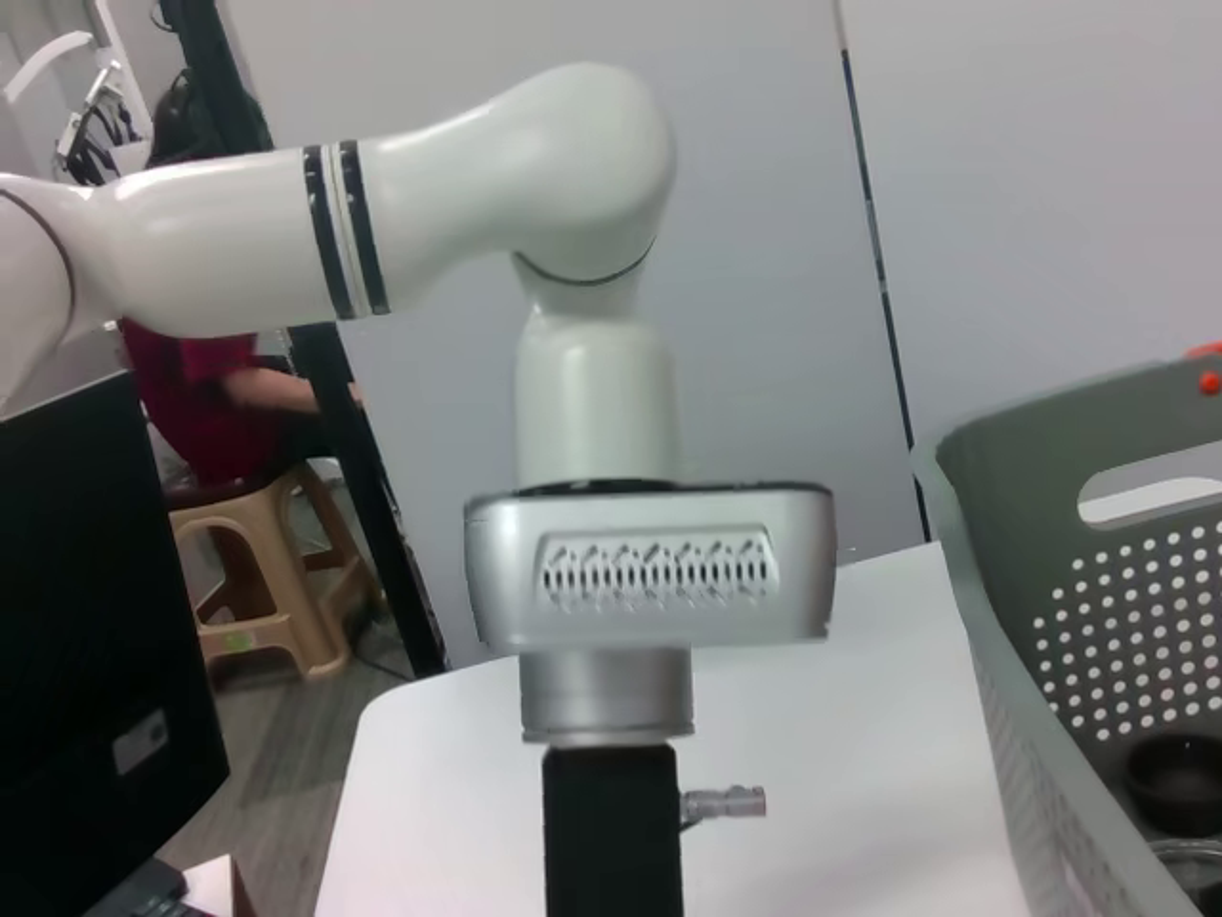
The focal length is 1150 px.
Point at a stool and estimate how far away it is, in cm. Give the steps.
Pixel: (270, 597)
Endpoints: (257, 482), (304, 675)
Span in pixels = sqrt((304 - 257)^2 + (675 - 482)^2) = 199 px
Actual span ≈ 41.8 cm
Distance from the camera = focal length * actual span / span in pixels = 1150 * 41.8 / 199 = 241.6 cm
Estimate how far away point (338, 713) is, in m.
2.25
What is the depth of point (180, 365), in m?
2.24
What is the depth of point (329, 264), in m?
0.39
